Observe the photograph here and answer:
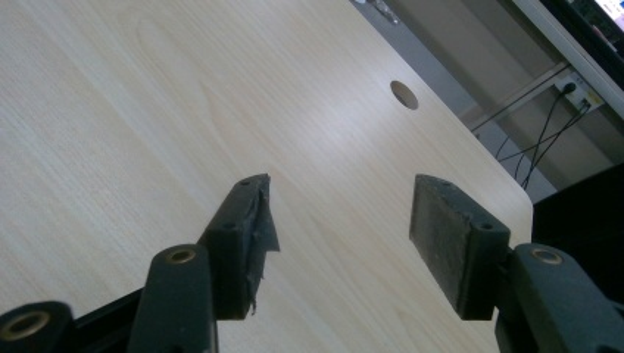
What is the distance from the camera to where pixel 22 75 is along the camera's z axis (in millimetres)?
181

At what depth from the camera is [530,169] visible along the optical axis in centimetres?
120.2

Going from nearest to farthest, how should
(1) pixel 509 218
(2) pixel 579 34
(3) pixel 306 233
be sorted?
(3) pixel 306 233 < (1) pixel 509 218 < (2) pixel 579 34

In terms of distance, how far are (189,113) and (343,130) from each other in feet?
0.49

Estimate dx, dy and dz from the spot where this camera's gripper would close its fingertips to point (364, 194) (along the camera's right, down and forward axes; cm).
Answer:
(3.9, 0.7, 17.6)

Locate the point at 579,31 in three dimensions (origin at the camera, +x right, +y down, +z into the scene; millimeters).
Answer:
(792, -431, 937)

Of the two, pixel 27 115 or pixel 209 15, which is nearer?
pixel 27 115

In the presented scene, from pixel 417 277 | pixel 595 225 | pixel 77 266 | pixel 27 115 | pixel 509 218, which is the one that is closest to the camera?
pixel 77 266

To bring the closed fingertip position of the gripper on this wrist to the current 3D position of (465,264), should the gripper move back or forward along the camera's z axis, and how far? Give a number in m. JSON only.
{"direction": "back", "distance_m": 0.038}

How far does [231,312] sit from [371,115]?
31.7 cm

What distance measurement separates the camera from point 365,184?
0.30 meters

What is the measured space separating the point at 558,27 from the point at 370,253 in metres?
1.11

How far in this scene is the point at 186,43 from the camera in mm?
261

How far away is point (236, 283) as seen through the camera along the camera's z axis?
0.07 m

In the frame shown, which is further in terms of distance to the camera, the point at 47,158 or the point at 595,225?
the point at 595,225

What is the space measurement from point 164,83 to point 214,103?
3.7 cm

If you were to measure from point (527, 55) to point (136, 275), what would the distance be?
4.367ft

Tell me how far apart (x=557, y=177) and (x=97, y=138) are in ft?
4.66

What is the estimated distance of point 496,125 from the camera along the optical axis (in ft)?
4.03

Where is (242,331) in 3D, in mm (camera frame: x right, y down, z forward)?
(-38, 86, 177)

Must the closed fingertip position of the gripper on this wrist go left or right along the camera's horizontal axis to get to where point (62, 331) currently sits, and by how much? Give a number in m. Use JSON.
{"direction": "left", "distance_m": 0.048}

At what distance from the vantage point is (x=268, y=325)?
186mm

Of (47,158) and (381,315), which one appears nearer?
(47,158)

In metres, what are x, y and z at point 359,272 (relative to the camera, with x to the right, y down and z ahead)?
(0.037, 0.072, 0.242)

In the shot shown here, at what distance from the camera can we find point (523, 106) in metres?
1.13

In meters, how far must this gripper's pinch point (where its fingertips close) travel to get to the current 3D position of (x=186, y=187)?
0.12

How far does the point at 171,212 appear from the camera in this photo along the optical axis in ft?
0.62
